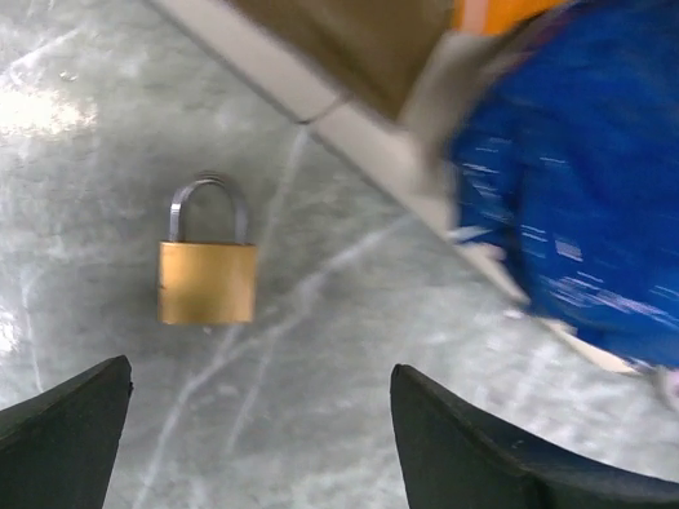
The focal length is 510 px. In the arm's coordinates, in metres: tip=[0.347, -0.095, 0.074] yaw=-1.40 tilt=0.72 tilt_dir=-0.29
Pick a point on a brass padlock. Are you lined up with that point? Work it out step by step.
Brass padlock: pixel (208, 278)
Going straight down, the gripper lands at: (216, 327)
Gap right in the image ≈ -0.004 m
Gap up in the image ≈ 0.020 m
Image right, in the arm's axes = (cos(yaw), sin(yaw)) = (cos(-1.40), sin(-1.40)) = (0.170, -0.985)
Image up, in the arm's axes = (-sin(yaw), cos(yaw)) = (0.985, 0.170)
Move = gap right × image right + gap up × image up = -0.004 × (0.170, -0.985) + 0.020 × (0.985, 0.170) = (0.019, 0.007) m
Target = tip + move = (0.347, -0.095) + (0.019, 0.007) = (0.366, -0.088) m
Length of the move = √(0.019² + 0.007²) = 0.02025 m
Lined up (within 0.02 m)? 0.02025 ≥ 0.02, so no
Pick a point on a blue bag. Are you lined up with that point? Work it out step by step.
Blue bag: pixel (572, 158)
Going straight down, the gripper lands at: (216, 327)
Gap right in the image ≈ 0.090 m
Gap up in the image ≈ 0.063 m
Image right, in the arm's axes = (cos(yaw), sin(yaw)) = (cos(-1.40), sin(-1.40)) = (0.170, -0.985)
Image up, in the arm's axes = (-sin(yaw), cos(yaw)) = (0.985, 0.170)
Move = gap right × image right + gap up × image up = 0.090 × (0.170, -0.985) + 0.063 × (0.985, 0.170) = (0.077, -0.078) m
Target = tip + move = (0.347, -0.095) + (0.077, -0.078) = (0.424, -0.173) m
Length of the move = √(0.077² + (-0.078)²) = 0.110 m
Lined up (within 0.02 m)? 0.110 ≥ 0.02, so no
